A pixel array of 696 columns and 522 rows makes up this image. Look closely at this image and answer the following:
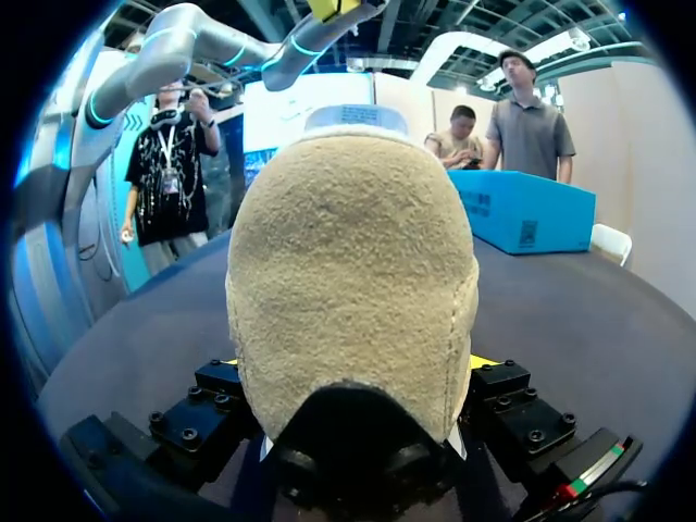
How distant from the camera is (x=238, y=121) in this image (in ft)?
5.585

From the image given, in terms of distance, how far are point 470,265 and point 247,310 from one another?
65 mm

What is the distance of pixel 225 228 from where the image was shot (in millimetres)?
2039

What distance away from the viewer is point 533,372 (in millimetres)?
114

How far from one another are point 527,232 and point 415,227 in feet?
1.251

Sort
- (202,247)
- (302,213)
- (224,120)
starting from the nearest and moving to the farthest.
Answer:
(302,213), (202,247), (224,120)

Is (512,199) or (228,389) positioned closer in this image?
(228,389)

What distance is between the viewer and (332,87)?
1413 mm

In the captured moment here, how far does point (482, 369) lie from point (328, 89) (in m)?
2.014

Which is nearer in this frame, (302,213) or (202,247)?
(302,213)

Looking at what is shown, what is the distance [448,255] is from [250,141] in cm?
202.8

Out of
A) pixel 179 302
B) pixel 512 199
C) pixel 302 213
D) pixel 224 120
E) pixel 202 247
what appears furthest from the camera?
pixel 224 120

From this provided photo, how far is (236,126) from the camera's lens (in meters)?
1.724

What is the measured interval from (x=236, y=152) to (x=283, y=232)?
2457 millimetres

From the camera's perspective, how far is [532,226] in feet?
1.035

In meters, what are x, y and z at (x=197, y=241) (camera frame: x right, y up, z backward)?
(-0.852, 0.131, -0.946)

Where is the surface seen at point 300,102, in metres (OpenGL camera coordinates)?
(-0.501, 1.314, -1.431)

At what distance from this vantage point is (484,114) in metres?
1.790

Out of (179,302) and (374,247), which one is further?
(179,302)

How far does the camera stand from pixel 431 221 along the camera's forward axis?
0.057 metres

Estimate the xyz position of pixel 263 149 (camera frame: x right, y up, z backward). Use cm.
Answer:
(-80.7, 95.5, -155.1)

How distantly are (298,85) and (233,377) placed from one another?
2040 millimetres

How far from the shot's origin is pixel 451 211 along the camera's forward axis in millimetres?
59
